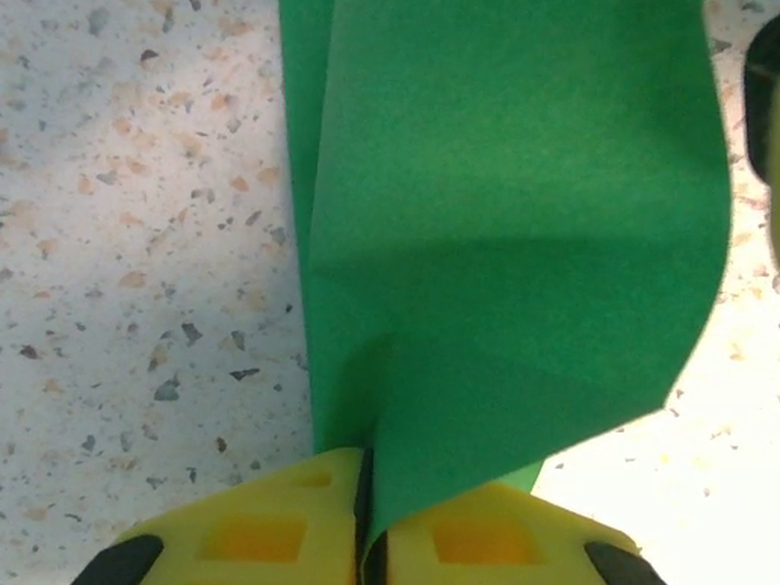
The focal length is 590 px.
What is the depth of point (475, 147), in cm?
8.2
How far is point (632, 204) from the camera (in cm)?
8.4
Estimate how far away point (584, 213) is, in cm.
8.4
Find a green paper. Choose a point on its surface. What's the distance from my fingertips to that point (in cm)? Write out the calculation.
Where the fingertips would meet: at (366, 479), depth ~ 9.3 cm
Green paper: at (507, 139), depth ~ 8.2 cm
Ahead = object depth - fingertip depth = 8.2 - 9.3 = -1.1 cm
Right of the fingertips ~ 2.0 cm
Down from the fingertips ~ -5.2 cm
Distance = sqrt(ahead**2 + right**2 + down**2) = sqrt((-1.1)**2 + 2.0**2 + (-5.2)**2) = 5.7 cm
